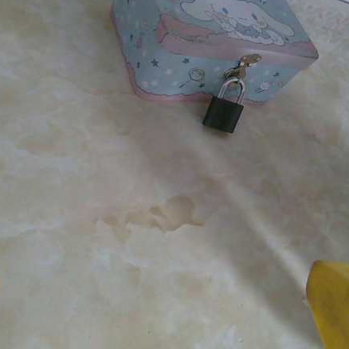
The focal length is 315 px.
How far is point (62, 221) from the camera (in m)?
0.206
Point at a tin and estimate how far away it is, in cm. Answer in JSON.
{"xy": [162, 42], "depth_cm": 23.5}
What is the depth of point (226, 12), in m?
0.272
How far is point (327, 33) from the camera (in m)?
0.526
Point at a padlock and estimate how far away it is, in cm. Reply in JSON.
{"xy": [224, 111], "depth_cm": 28.8}
